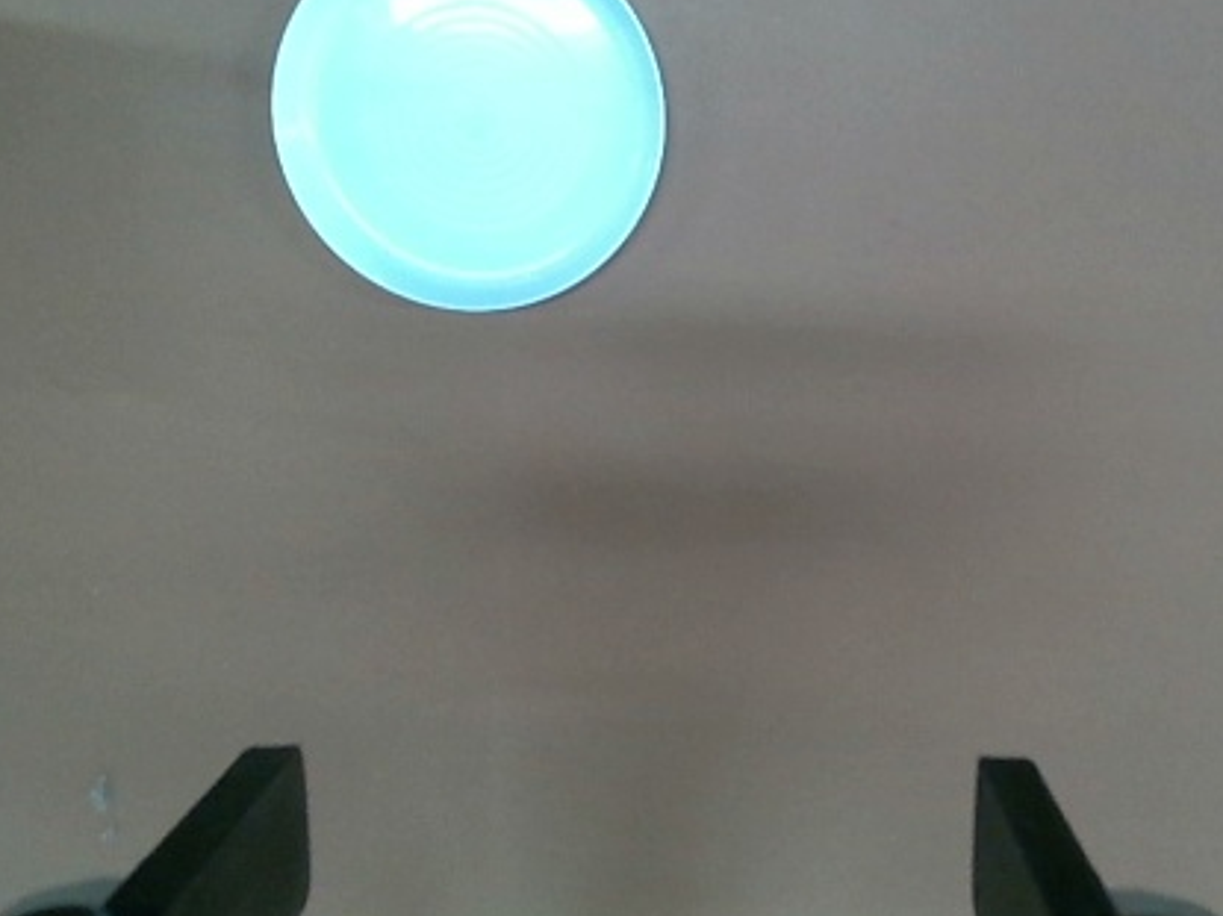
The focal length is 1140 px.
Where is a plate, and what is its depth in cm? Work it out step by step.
Pixel: (467, 78)
Edges: (272, 113), (664, 113)
Apparent size = 664 − 272 = 392 px
True size ≈ 18.7 cm
Distance from the camera = focal length × true size ÷ apparent size = 1140 × 18.7 ÷ 392 = 54.4 cm
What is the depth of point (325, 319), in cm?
57.8
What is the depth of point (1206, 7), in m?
0.563
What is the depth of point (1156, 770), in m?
0.660
